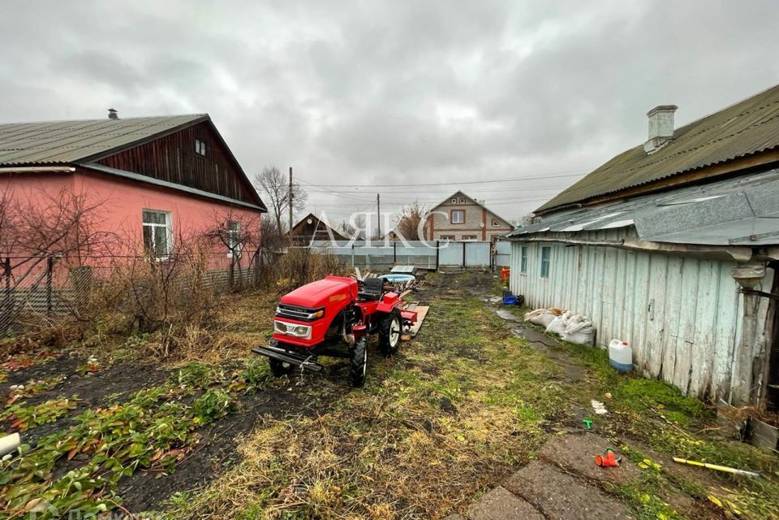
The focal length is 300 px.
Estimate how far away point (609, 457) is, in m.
2.246
